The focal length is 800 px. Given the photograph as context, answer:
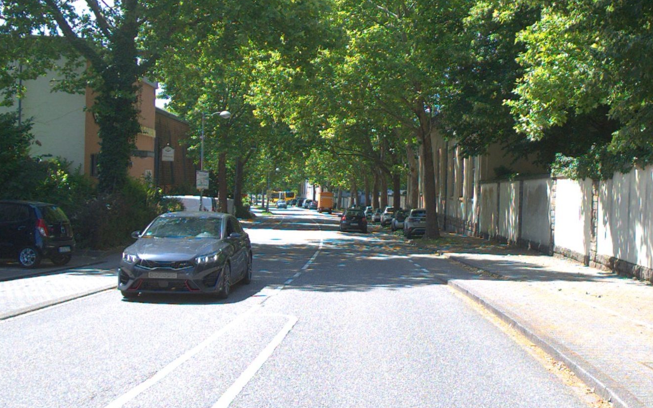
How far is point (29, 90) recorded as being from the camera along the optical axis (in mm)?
32478

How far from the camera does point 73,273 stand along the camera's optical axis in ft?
60.6

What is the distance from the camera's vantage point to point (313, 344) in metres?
9.21

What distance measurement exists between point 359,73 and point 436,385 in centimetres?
2535

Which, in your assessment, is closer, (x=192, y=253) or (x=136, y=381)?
(x=136, y=381)

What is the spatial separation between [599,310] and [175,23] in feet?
56.6

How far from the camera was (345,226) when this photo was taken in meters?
50.2

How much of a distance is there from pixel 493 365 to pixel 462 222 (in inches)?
1594

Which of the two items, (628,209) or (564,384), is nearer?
(564,384)

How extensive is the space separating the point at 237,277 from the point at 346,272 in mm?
5367

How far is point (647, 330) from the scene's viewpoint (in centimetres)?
974

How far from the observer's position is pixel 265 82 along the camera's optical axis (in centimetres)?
3170

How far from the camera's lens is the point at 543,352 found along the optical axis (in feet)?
28.7

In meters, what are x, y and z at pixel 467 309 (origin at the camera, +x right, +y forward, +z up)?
(2.25, 12.69, -1.62)

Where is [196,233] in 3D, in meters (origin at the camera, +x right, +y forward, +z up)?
(-2.67, 16.72, -0.57)

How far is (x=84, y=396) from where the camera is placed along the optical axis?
6.57m

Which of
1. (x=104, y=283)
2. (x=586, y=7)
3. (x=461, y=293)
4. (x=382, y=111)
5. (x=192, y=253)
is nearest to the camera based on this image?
(x=586, y=7)

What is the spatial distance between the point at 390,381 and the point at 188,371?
1921 millimetres

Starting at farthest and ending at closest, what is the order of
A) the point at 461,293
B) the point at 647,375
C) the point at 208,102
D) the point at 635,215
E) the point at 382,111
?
1. the point at 208,102
2. the point at 382,111
3. the point at 635,215
4. the point at 461,293
5. the point at 647,375

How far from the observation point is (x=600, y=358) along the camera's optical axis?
7800mm

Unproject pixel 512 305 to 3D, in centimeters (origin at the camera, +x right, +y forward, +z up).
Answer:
(294, 1250, -152)

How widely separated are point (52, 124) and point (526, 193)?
62.1 feet

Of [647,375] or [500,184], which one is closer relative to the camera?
[647,375]
